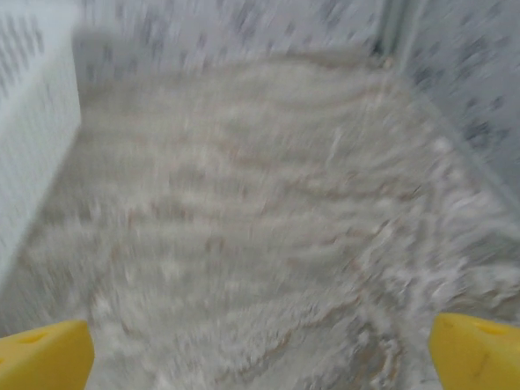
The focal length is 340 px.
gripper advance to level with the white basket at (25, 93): 15 cm
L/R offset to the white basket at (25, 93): left: 15 cm
